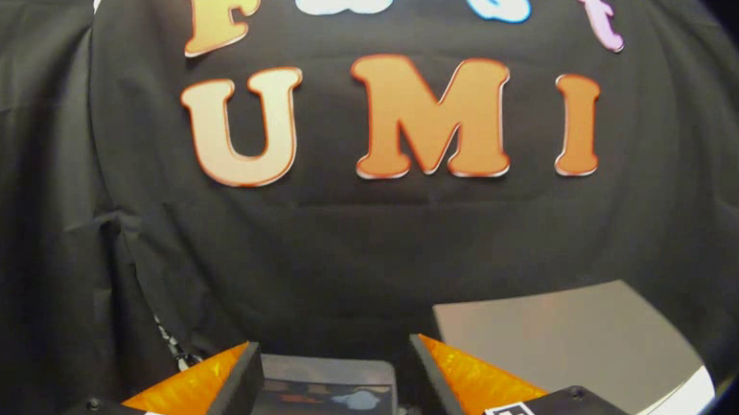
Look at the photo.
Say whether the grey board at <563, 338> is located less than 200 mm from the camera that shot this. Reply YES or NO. NO
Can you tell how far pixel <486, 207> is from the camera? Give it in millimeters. 769
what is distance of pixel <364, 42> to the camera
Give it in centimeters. 66.2
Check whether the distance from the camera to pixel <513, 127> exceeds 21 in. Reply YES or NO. YES
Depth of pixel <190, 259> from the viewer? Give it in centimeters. 83.7
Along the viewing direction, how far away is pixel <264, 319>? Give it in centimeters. 88.3
